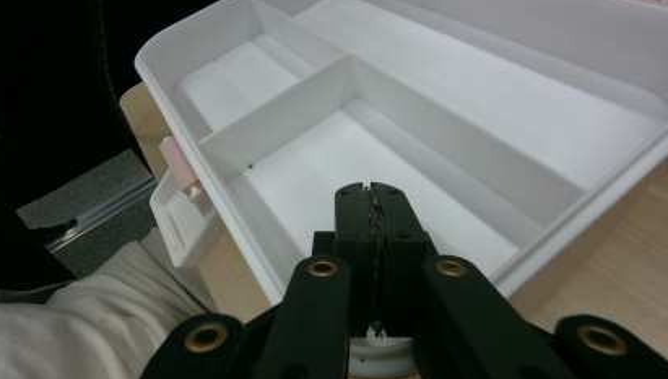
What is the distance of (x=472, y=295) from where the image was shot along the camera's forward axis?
0.06 metres

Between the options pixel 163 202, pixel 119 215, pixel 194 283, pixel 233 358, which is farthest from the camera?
pixel 119 215

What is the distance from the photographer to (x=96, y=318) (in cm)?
30.7

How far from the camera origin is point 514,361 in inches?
1.89

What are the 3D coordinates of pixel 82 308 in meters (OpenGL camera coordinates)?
(-0.228, -0.107, -0.318)

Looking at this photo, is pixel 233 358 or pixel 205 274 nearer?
pixel 233 358

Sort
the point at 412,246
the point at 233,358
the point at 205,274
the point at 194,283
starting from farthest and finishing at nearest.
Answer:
the point at 194,283 > the point at 205,274 > the point at 412,246 > the point at 233,358

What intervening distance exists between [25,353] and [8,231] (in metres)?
0.18

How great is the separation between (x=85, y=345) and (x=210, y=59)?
0.24 meters

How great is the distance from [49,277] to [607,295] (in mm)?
532

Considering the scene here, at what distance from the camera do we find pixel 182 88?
22.5 centimetres

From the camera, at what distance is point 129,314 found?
31.8 cm

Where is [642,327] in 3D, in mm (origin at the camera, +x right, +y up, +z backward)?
(153, -69, -173)

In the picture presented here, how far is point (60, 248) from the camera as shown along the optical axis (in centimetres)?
114.9

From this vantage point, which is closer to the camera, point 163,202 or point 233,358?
point 233,358

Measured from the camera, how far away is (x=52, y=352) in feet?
0.85

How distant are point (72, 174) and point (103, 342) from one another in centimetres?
91.6

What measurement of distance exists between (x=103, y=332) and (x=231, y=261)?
14.1 centimetres

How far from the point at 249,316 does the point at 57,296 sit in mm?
251

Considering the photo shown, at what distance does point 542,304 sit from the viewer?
189 mm

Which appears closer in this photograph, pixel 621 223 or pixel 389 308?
pixel 389 308

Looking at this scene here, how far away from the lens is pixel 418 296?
73 millimetres

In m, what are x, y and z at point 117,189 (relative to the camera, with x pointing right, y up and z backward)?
(-0.778, 0.000, -1.269)
